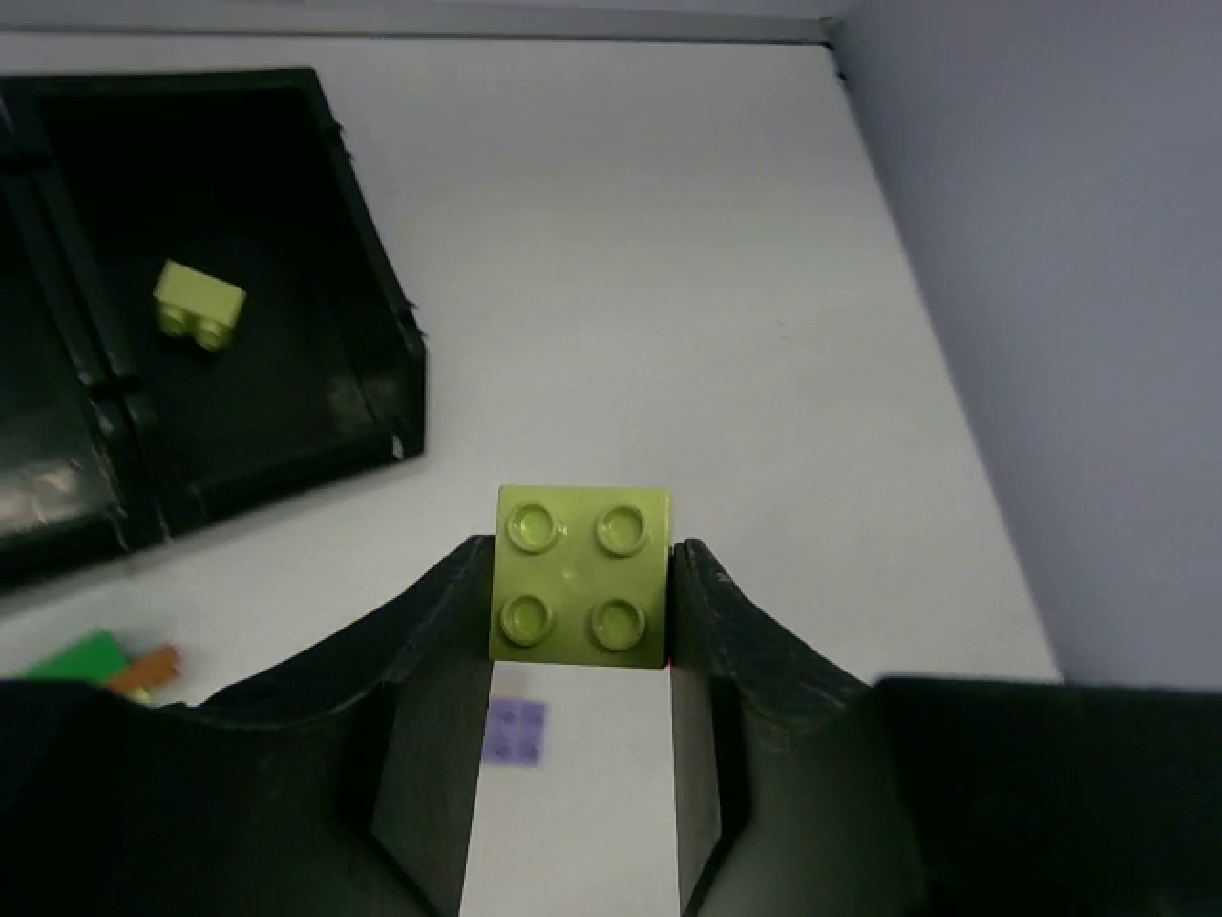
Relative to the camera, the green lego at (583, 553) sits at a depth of 131 mm.
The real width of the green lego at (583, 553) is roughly 30 mm.
